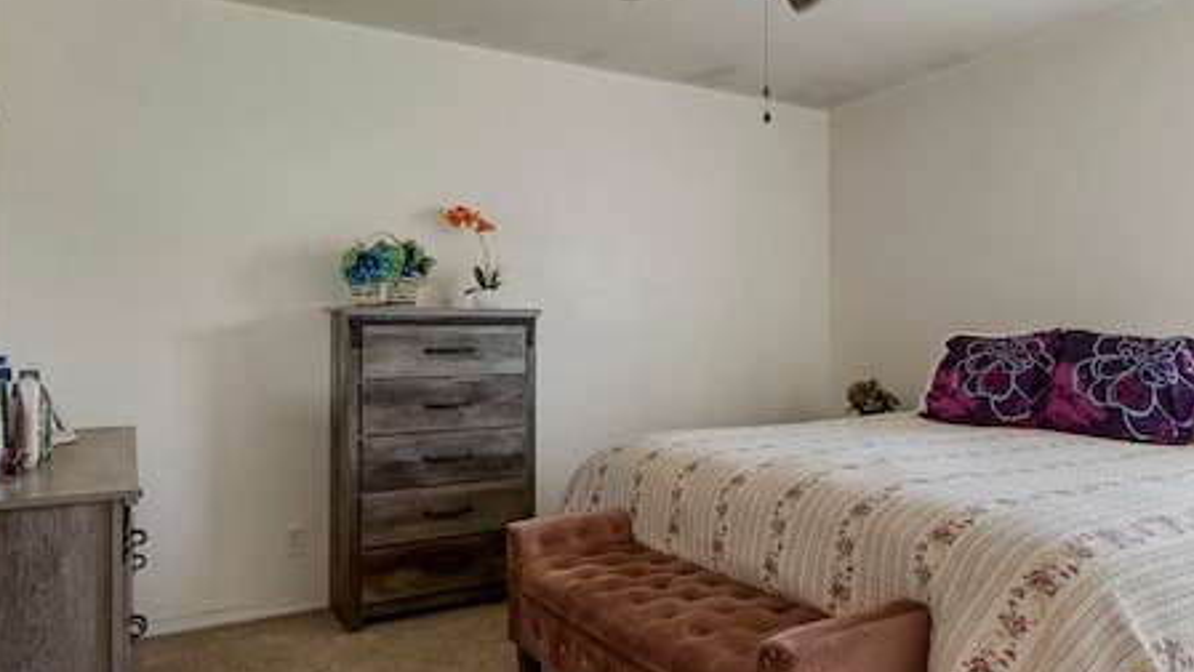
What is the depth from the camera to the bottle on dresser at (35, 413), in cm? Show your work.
Edge pixels: (31, 369), (34, 468)
Physical size parallel to the image plane: about 24.3 cm
Size in the image = sqrt((34 - 31)^2 + (468 - 369)^2) = 99 px
Focal length: about 840 px
Distance = focal length * physical size / size in the image = 840 * 24.3 / 99 = 206.2 cm
